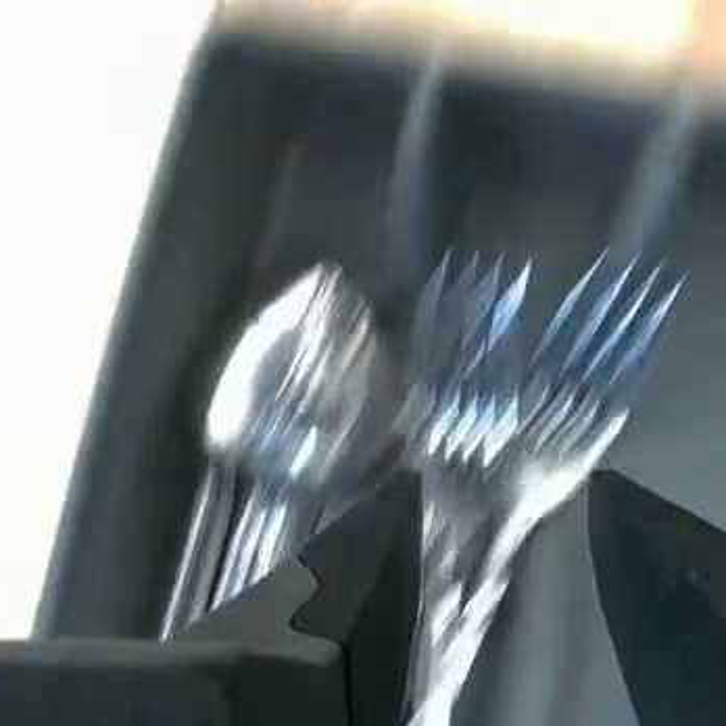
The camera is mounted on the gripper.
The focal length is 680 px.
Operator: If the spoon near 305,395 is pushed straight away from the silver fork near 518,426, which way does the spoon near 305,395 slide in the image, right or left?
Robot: left
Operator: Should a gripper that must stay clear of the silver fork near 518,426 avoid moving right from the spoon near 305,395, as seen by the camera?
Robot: yes
